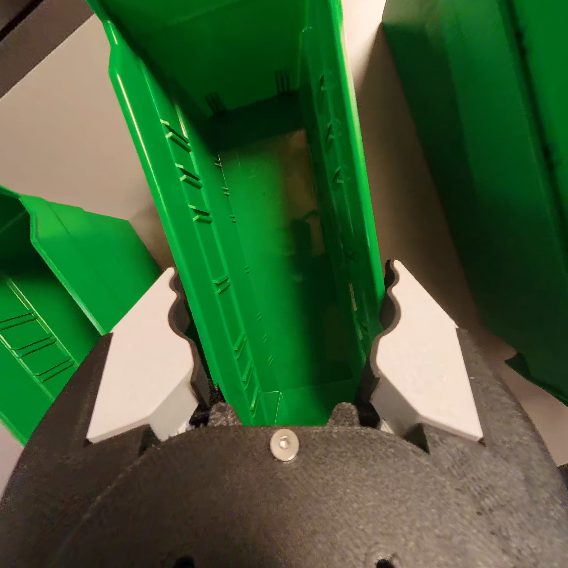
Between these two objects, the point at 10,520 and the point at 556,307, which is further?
the point at 556,307

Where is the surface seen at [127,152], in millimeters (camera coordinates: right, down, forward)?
(-138, -116, 210)

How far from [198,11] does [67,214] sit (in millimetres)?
138

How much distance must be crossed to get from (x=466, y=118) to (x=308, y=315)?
165 millimetres

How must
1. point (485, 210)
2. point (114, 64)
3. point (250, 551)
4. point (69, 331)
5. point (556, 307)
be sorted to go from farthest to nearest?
point (69, 331)
point (485, 210)
point (556, 307)
point (114, 64)
point (250, 551)

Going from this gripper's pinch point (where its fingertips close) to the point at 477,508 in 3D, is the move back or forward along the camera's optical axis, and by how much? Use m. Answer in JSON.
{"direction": "back", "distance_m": 0.110}

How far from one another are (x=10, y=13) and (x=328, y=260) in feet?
1.07

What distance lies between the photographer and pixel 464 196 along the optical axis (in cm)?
16.4

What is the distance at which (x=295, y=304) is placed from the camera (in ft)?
0.69

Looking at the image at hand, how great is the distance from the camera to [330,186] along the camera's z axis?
153 millimetres

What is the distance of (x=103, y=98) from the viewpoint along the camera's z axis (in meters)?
0.20

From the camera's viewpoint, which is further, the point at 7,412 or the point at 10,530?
the point at 7,412

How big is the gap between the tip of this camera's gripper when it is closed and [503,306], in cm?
16.3

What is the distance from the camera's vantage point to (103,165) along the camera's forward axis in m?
0.21

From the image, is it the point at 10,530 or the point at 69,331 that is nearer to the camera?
the point at 10,530

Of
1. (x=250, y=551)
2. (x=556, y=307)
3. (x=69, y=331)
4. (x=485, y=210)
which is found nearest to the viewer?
(x=250, y=551)

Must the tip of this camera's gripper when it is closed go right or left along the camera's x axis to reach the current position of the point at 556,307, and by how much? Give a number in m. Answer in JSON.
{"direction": "right", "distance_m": 0.143}

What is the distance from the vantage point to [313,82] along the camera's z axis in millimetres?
141

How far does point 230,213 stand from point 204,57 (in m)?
0.09

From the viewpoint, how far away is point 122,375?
69 millimetres

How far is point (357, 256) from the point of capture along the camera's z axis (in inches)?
5.06

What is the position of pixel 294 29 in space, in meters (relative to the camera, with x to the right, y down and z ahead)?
(0.006, -0.140, 0.131)

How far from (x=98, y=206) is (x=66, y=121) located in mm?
73

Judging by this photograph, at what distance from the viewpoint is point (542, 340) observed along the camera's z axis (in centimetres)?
14.6

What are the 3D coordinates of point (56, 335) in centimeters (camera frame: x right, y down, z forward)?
(-18.8, 4.3, 19.8)

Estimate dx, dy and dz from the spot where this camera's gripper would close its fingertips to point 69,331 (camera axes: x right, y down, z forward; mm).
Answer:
(-187, 57, 55)

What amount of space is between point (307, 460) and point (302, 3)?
189 mm
